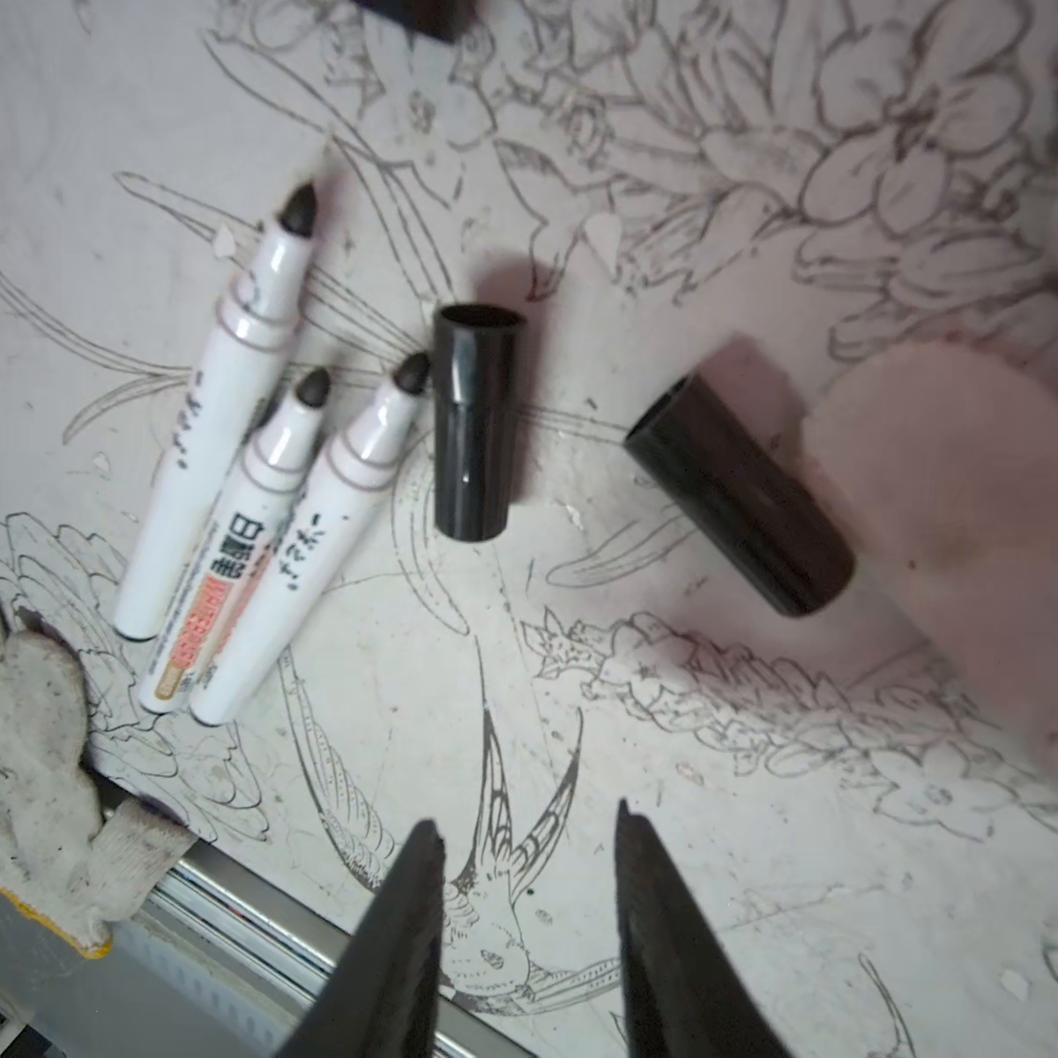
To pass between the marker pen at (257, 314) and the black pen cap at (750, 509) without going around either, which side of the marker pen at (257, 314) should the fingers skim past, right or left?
Right.
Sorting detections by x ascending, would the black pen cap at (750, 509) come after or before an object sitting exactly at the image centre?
After.
